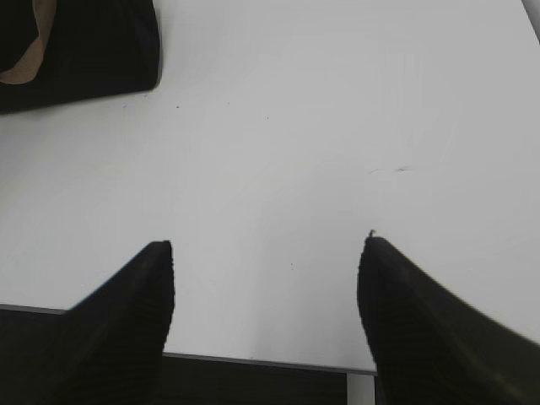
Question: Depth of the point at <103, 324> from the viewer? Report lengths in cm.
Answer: Around 7.7 cm.

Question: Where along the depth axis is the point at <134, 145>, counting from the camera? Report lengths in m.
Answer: 0.396 m, roughly.

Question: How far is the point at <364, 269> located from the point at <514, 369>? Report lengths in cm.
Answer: I get 5.4 cm.

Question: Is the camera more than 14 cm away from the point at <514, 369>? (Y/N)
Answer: N

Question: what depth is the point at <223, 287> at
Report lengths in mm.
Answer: Somewhere near 321 mm.

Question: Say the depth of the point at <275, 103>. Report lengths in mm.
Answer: That's 417 mm.

